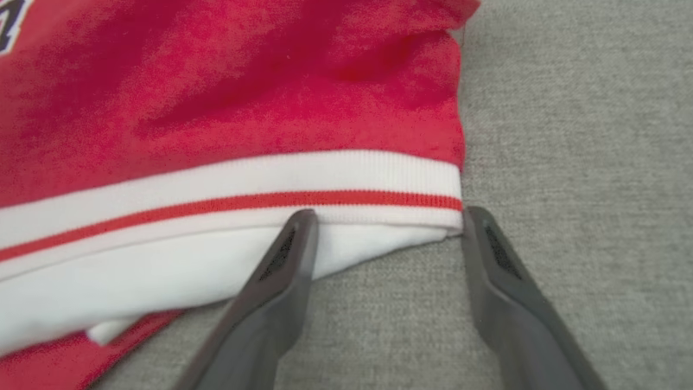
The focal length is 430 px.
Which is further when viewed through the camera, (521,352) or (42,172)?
(42,172)

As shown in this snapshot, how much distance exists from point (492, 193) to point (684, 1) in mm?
104

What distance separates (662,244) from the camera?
0.086m

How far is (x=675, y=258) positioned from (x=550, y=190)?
0.029 meters

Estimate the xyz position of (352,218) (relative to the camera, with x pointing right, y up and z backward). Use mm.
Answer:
(2, -6, -103)

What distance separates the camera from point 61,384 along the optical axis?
0.312ft

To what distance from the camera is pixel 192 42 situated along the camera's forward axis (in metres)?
0.104

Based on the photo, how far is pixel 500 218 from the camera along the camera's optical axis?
0.098 meters

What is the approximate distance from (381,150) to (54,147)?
0.262ft

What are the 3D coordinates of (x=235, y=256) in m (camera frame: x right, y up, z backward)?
(-0.026, -0.014, -0.101)

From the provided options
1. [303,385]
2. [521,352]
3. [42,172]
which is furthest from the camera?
[42,172]

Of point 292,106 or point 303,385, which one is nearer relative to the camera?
point 303,385

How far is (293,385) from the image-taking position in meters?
0.089

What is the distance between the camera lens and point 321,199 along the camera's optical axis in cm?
10.5

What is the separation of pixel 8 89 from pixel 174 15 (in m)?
0.043

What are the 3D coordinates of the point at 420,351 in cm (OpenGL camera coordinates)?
(1.5, -3.2, -8.7)

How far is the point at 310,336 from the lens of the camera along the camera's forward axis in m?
0.094

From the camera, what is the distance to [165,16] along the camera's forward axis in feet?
0.338

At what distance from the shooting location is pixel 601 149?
0.337 ft

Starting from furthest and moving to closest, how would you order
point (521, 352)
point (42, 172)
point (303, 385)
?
point (42, 172)
point (303, 385)
point (521, 352)

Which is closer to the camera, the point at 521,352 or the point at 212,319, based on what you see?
the point at 521,352

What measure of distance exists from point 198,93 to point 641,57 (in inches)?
4.92

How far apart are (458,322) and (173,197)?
7.2cm
